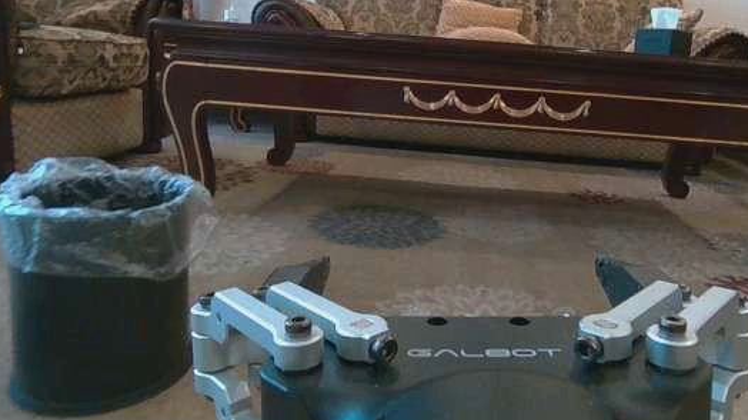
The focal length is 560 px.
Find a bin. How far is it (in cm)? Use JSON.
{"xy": [99, 239], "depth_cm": 67.5}
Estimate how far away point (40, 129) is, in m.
1.571
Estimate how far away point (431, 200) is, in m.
1.825
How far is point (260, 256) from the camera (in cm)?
126.6
